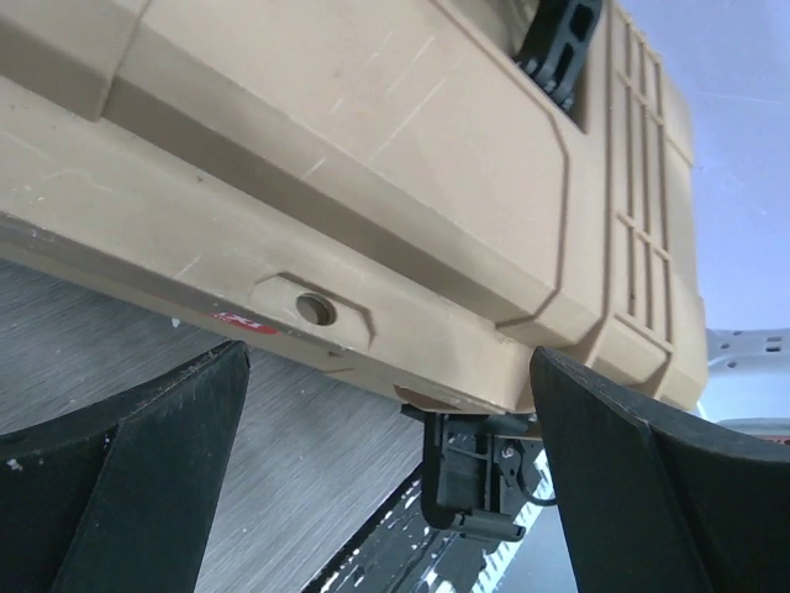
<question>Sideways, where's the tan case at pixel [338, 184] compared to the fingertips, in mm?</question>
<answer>Around 13 millimetres left.</answer>
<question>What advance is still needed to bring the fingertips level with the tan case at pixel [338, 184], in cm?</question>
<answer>Roughly 2.4 centimetres ahead of the tips.</answer>
